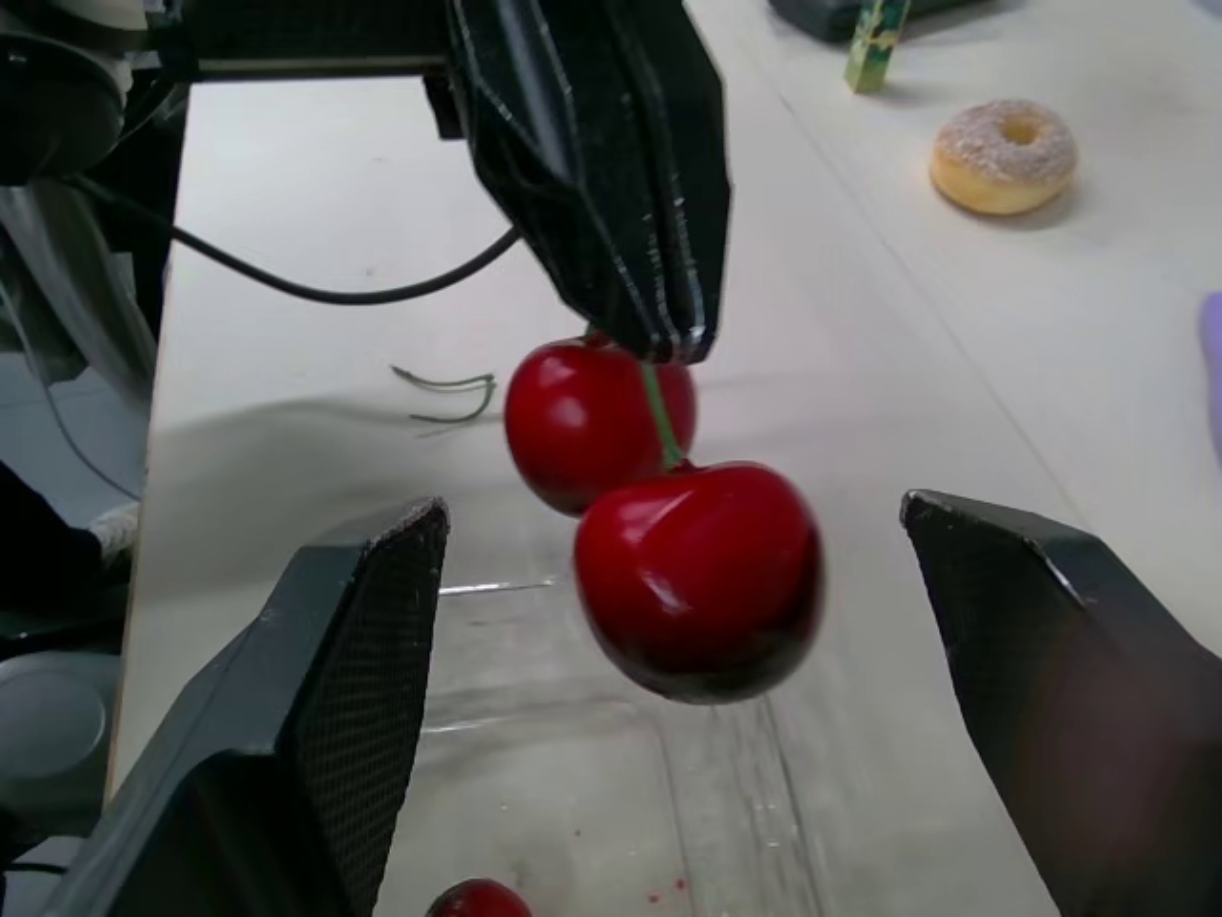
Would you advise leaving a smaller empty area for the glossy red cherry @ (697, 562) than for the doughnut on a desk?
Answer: yes
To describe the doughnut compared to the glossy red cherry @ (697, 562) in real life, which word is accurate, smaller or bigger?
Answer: bigger
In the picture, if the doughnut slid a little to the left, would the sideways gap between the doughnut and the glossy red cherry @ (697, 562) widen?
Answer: no
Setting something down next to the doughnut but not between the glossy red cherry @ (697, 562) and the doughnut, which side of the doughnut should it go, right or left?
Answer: right
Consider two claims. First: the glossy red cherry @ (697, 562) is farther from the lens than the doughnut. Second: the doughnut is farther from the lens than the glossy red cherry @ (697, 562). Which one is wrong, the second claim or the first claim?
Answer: the first claim
